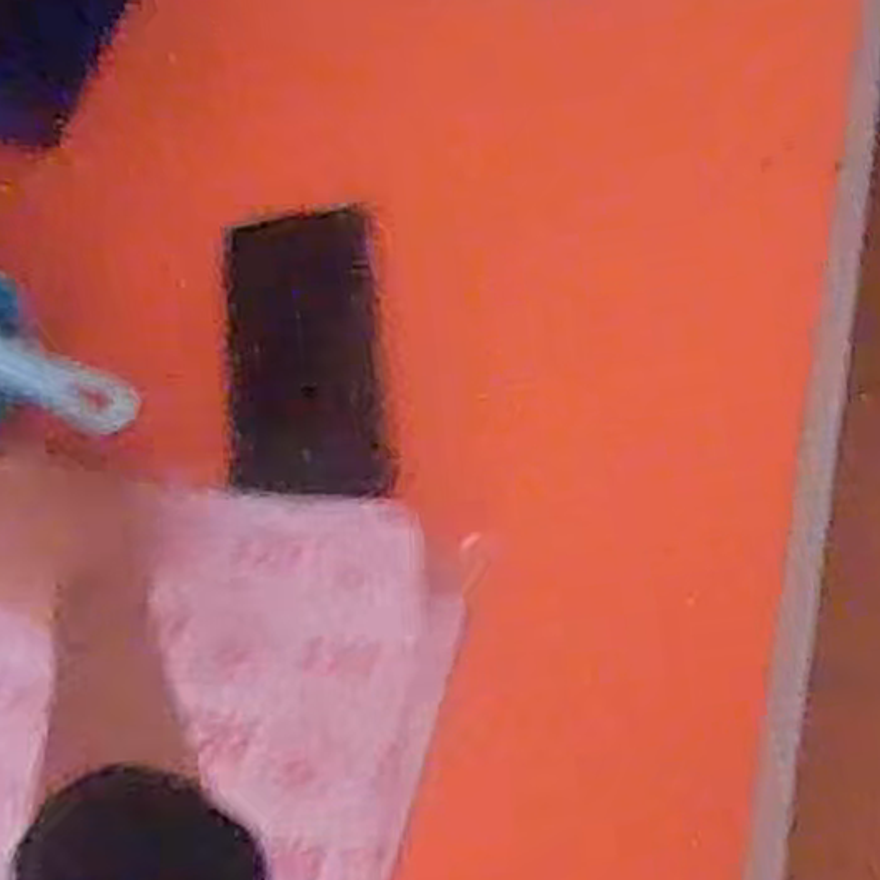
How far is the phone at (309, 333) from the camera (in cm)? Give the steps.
Edge pixels: (305, 212), (311, 495)
Physical size across the line of sight ≈ 14.1 cm
Apparent size = sqrt((311 - 305)^2 + (495 - 212)^2) = 283 px
Focal length ≈ 1200 px
Distance from the camera = focal length * physical size / apparent size = 1200 * 14.1 / 283 = 59.8 cm
